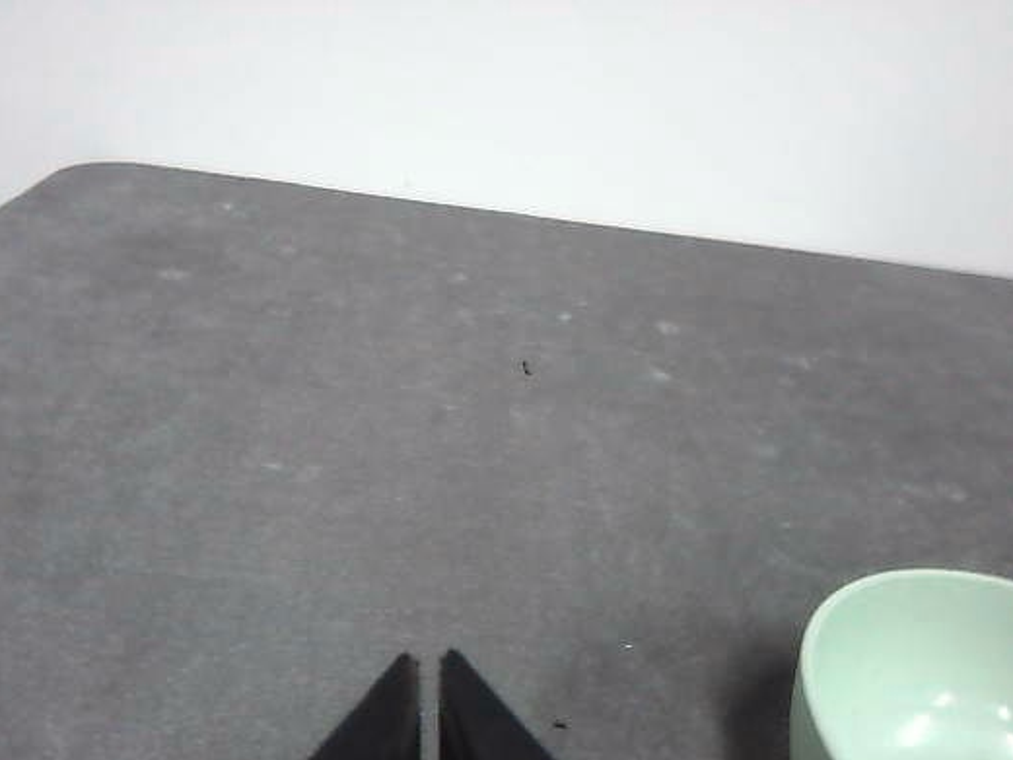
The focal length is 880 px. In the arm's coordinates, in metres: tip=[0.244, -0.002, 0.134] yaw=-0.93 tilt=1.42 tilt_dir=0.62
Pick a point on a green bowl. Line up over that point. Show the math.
Green bowl: at (930, 749)
Where the gripper would land: below the picture
Offset right in the picture ≈ 0.168 m
Offset up in the picture ≈ 0.105 m
Picture right, in the arm's axes = (cos(yaw), sin(yaw)) = (cos(-0.93), sin(-0.93)) = (0.598, -0.802)
Picture up, in the arm's axes = (-sin(yaw), cos(yaw)) = (0.802, 0.598)
Move = offset right × picture right + offset up × picture up = 0.168 × (0.598, -0.802) + 0.105 × (0.802, 0.598) = (0.185, -0.072) m
New position = tip + move = (0.244, -0.002) + (0.185, -0.072) = (0.429, -0.074) m
Distance to move = √(0.185² + (-0.072)²) = 0.199 m
Lined up already (within 0.02 m)? 0.199 ≥ 0.02, so no
